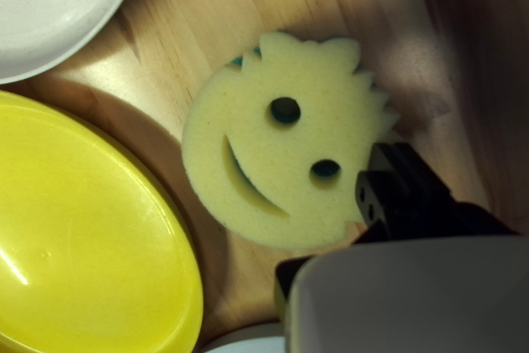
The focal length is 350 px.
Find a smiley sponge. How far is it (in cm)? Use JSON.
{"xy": [289, 118], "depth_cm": 16.0}
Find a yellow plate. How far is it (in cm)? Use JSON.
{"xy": [71, 279], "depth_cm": 25.7}
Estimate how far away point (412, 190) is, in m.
0.116
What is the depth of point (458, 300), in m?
0.065
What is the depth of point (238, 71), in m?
0.147
